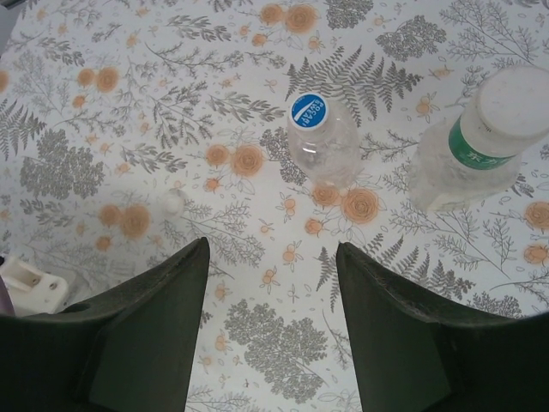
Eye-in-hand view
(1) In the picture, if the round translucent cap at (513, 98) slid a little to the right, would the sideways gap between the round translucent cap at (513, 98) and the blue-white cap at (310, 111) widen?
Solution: yes
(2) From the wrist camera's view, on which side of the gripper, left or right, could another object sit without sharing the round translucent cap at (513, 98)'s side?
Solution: left
